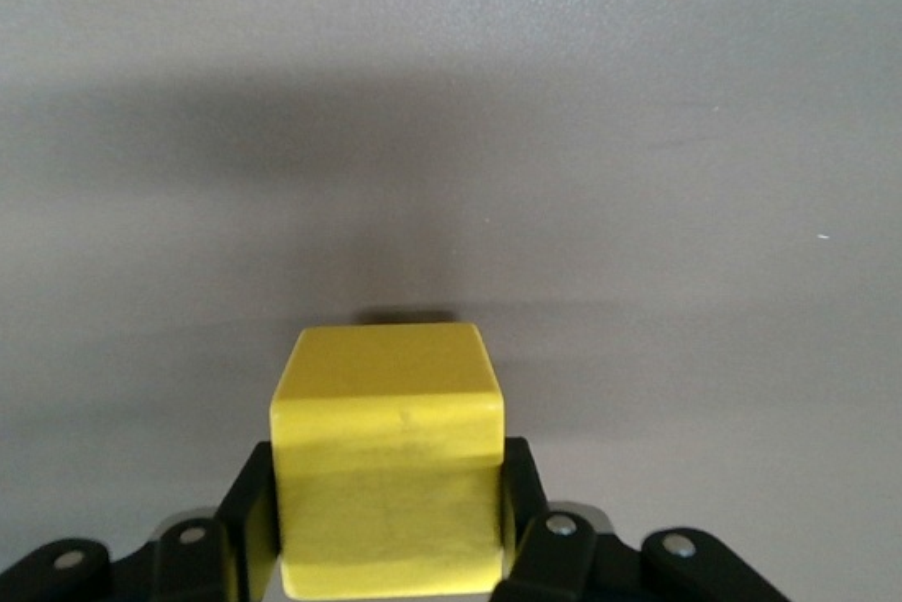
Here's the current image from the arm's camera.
> Width of the yellow block @ (384, 412) please. Measure in centimeters. Number only.
4.9
